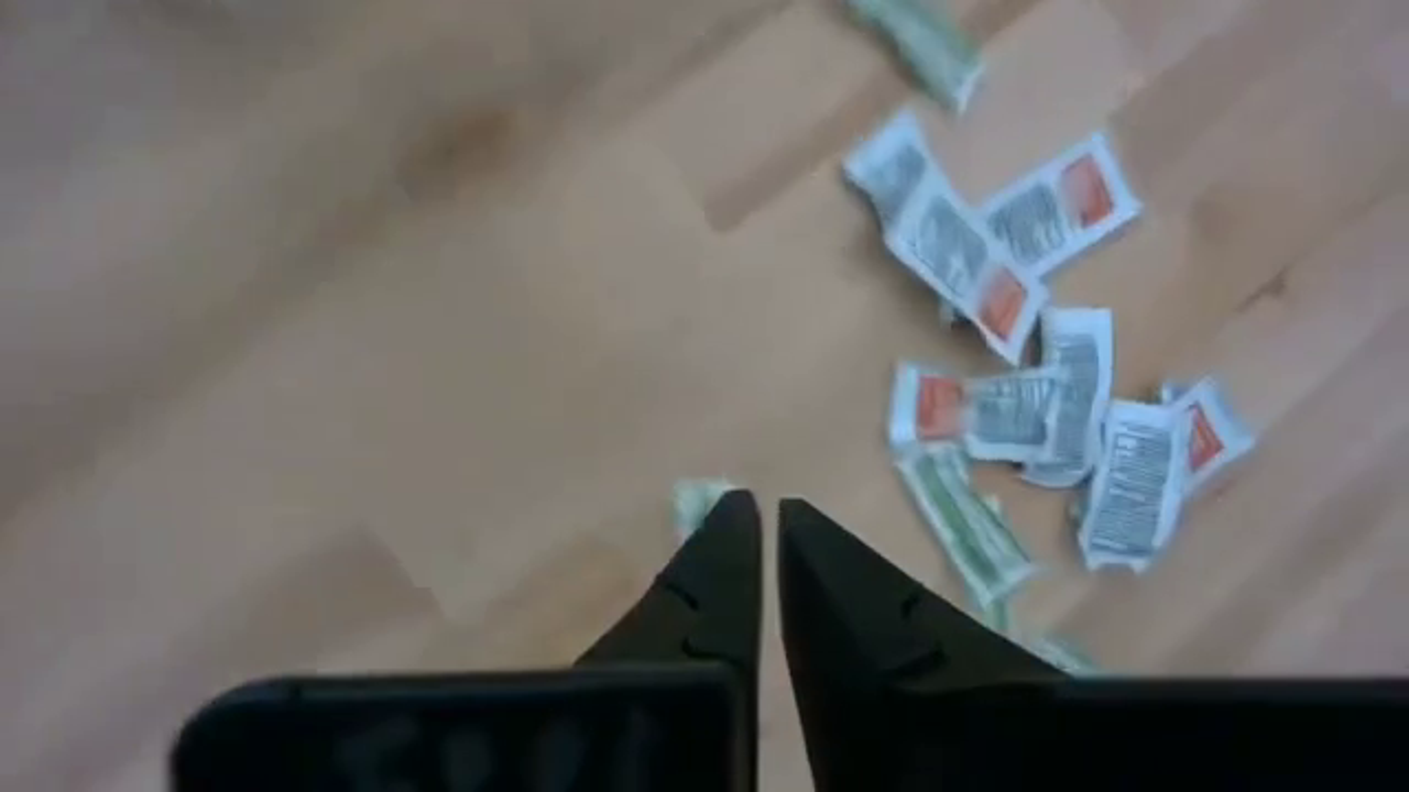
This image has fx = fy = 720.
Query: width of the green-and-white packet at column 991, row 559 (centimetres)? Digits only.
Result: 2.1
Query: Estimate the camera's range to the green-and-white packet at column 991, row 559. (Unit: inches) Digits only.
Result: 9.7
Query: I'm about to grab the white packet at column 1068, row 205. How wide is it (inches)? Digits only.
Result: 1.3
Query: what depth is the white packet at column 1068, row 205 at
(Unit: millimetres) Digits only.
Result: 242
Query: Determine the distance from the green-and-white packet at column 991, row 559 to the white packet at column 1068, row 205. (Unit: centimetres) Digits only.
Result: 12.5
